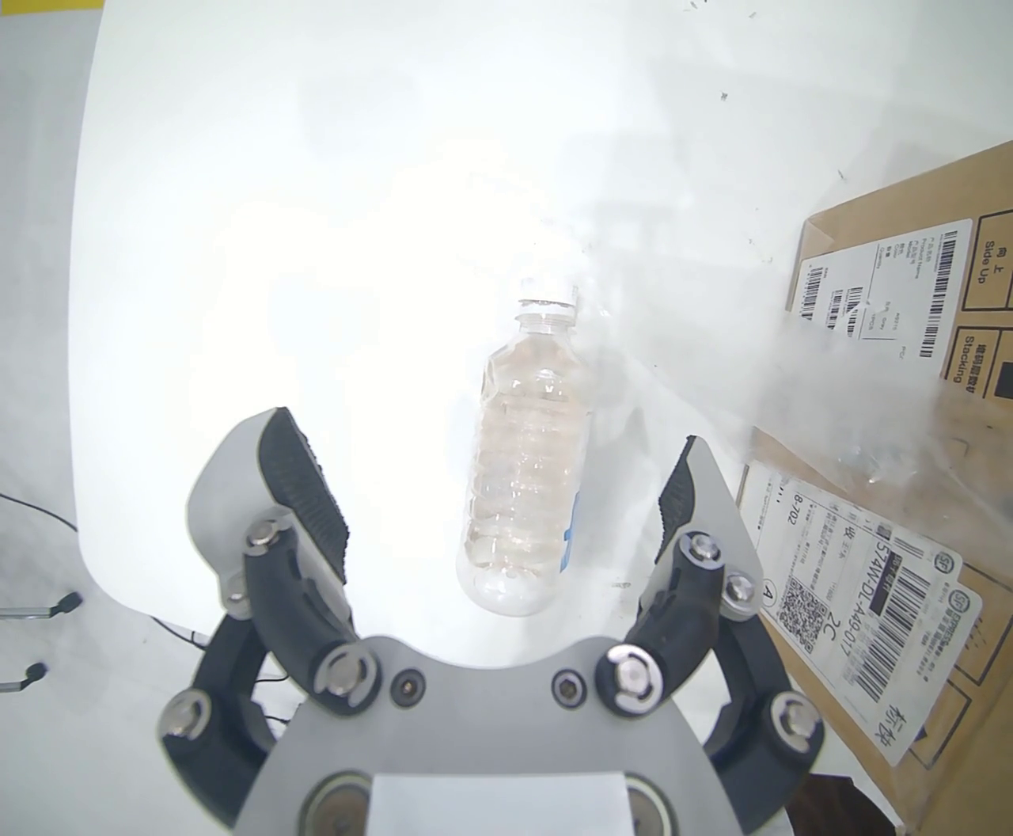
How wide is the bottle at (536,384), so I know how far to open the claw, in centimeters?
Roughly 5.7 centimeters.
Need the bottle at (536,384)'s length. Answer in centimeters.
Roughly 17.6 centimeters.
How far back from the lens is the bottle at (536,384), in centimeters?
Roughly 18.0 centimeters.
